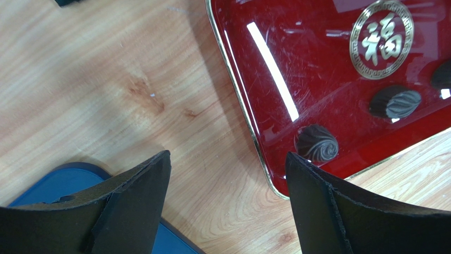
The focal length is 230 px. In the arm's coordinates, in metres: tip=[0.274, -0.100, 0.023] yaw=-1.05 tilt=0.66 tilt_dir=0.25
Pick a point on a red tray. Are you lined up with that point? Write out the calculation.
Red tray: at (296, 69)
Going straight down, the gripper lands at: (222, 149)
Error right in the image ≈ 0.051 m
Error up in the image ≈ 0.057 m
Image right, in the arm's axes = (cos(yaw), sin(yaw)) = (cos(-1.05), sin(-1.05)) = (0.498, -0.867)
Image up, in the arm's axes = (-sin(yaw), cos(yaw)) = (0.867, 0.498)
Move = error right × image right + error up × image up = 0.051 × (0.498, -0.867) + 0.057 × (0.867, 0.498) = (0.075, -0.016) m
Target = tip + move = (0.274, -0.100) + (0.075, -0.016) = (0.349, -0.116) m
Length of the move = √(0.075² + (-0.016)²) = 0.077 m
Lined up (within 0.02 m)? 0.077 ≥ 0.02, so no
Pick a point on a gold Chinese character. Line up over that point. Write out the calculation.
Gold Chinese character: at (384, 48)
Going straight down, the gripper lands at: (222, 149)
Error right in the image ≈ 0.123 m
Error up in the image ≈ 0.074 m
Image right, in the arm's axes = (cos(yaw), sin(yaw)) = (cos(-1.05), sin(-1.05)) = (0.498, -0.867)
Image up, in the arm's axes = (-sin(yaw), cos(yaw)) = (0.867, 0.498)
Move = error right × image right + error up × image up = 0.123 × (0.498, -0.867) + 0.074 × (0.867, 0.498) = (0.125, -0.070) m
Target = tip + move = (0.274, -0.100) + (0.125, -0.070) = (0.399, -0.170) m
Length of the move = √(0.125² + (-0.070)²) = 0.143 m
Lined up to begin with (within 0.02 m)? 0.143 ≥ 0.02, so no
